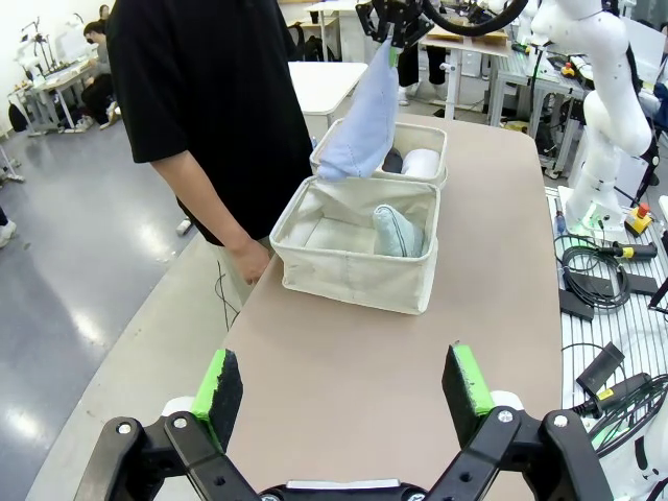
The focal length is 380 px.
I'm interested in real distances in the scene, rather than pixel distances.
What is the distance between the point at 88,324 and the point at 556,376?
6.993 ft

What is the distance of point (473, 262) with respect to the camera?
74.0cm

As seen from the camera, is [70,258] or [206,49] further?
[70,258]

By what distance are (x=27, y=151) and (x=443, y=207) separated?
5.023 m

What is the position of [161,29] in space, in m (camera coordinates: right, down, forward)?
(-0.288, -0.379, 0.515)

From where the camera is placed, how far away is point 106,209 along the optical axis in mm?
2483

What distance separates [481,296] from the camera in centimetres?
67.9

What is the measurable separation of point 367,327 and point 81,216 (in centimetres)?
271.4

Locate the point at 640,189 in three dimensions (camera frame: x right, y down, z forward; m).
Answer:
(2.015, -0.422, 1.858)

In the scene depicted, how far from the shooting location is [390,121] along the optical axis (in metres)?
0.586

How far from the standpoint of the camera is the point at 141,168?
112.17 inches

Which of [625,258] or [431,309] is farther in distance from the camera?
[625,258]

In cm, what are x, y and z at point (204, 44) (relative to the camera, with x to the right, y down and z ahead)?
(-22.8, -37.3, 57.5)

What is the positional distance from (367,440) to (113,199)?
9.122 ft

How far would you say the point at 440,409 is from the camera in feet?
1.766

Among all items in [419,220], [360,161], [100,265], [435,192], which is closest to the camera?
[360,161]

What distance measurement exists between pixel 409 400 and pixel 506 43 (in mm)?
2279

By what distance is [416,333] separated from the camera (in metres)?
0.639

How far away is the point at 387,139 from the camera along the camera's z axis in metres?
0.592

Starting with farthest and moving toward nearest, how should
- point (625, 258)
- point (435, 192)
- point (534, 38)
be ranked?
point (534, 38), point (625, 258), point (435, 192)

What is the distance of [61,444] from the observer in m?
1.275

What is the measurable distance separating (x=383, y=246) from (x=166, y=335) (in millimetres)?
1482

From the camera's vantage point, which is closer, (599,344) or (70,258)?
(599,344)
